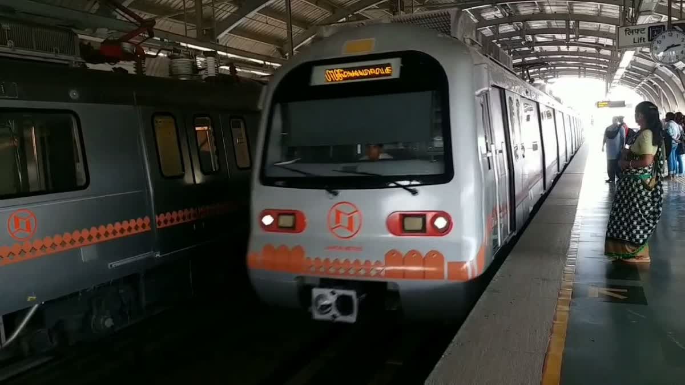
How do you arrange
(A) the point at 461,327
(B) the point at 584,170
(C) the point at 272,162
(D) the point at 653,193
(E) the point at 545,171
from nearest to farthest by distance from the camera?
(A) the point at 461,327, (C) the point at 272,162, (D) the point at 653,193, (E) the point at 545,171, (B) the point at 584,170

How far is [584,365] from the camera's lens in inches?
152

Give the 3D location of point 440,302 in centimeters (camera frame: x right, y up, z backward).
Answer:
(75, -84, -448)

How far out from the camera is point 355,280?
15.4 ft

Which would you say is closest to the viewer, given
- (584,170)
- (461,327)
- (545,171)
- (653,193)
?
(461,327)

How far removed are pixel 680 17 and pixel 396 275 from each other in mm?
13964

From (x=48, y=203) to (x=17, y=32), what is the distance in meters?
1.63

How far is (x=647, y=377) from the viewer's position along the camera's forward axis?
367cm

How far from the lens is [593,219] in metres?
9.63

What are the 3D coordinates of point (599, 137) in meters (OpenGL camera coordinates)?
(21.81, 4.71, -49.47)

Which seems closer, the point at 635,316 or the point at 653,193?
the point at 635,316

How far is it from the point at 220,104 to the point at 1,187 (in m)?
3.32

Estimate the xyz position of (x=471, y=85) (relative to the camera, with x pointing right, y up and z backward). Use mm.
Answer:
(1011, 843, -4570)

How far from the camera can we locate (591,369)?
3793mm

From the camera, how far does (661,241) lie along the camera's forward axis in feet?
25.0

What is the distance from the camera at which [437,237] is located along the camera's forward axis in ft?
14.5

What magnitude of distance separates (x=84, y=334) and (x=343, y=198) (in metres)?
3.04

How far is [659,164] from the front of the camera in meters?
6.03

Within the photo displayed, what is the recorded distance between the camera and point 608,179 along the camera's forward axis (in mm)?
14602

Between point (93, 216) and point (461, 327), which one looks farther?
point (93, 216)

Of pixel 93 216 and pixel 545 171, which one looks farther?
pixel 545 171

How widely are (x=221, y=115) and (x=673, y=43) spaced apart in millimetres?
9137

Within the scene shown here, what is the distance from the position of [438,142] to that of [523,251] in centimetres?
227
